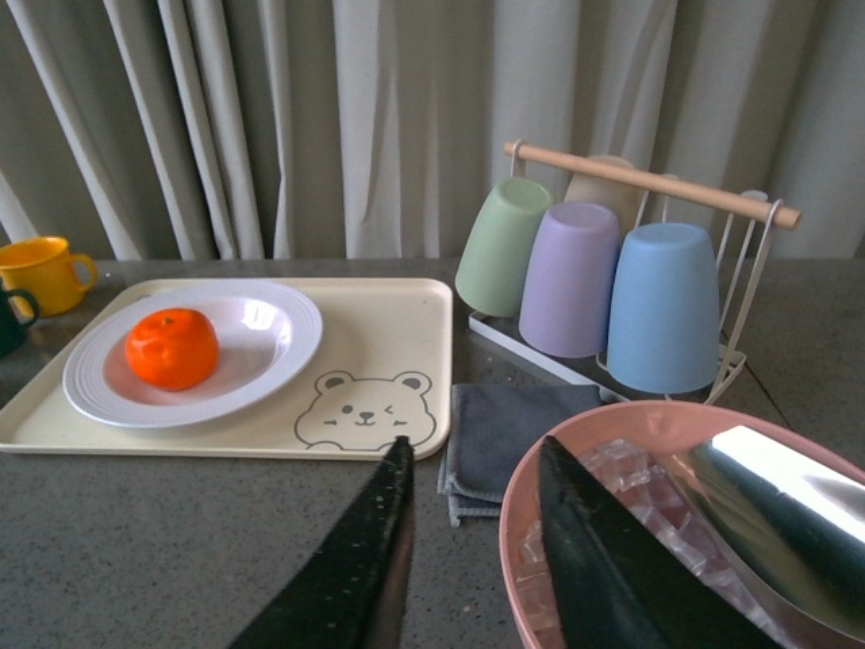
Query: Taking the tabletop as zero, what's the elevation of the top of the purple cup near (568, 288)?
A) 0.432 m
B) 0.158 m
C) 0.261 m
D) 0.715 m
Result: B
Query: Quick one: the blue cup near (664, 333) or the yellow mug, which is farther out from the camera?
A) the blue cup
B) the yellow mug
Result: B
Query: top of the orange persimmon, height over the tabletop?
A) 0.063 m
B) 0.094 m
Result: A
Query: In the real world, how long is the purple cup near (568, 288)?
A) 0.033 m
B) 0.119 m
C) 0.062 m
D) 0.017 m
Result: B
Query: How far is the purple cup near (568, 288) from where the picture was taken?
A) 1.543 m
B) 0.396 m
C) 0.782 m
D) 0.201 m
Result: B
